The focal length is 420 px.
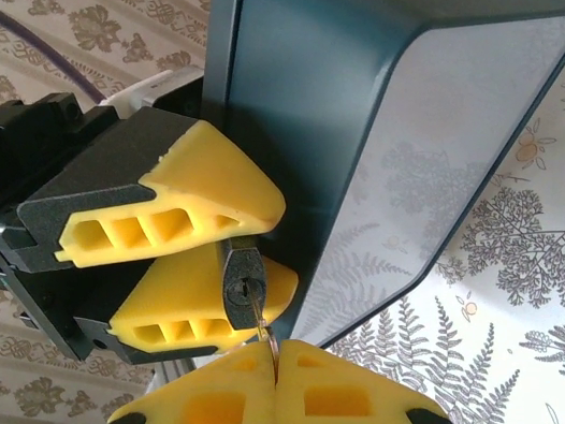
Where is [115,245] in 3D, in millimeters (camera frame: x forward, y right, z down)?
(120, -48, 10)

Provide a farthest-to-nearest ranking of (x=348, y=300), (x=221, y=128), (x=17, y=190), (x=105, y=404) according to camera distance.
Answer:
1. (x=105, y=404)
2. (x=348, y=300)
3. (x=221, y=128)
4. (x=17, y=190)

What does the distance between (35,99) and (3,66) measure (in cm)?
5.8

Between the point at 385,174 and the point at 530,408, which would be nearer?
the point at 385,174

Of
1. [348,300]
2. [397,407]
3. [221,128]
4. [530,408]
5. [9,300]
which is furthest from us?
[9,300]

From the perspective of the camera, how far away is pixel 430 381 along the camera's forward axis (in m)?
0.262

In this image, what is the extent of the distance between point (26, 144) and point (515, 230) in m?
0.252

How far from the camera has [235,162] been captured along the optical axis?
12.3 cm

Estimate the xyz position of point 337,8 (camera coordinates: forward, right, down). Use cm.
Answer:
(10.4, 1.4, -5.1)

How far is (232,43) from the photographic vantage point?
0.130 metres

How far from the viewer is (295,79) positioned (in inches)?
4.65

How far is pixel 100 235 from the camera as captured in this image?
121mm

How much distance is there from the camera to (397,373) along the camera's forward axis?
285 millimetres

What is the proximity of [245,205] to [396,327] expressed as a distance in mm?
222

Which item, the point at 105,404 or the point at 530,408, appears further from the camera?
the point at 105,404

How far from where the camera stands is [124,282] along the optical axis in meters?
0.152

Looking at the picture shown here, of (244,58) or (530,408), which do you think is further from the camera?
(530,408)

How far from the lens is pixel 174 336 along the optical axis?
0.474ft

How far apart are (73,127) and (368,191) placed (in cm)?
10.6

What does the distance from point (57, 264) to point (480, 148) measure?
0.544ft

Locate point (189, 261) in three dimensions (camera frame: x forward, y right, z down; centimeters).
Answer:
(15.6, -3.5, 1.8)

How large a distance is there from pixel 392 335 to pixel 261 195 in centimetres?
22.0

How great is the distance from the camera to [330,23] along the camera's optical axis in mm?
105
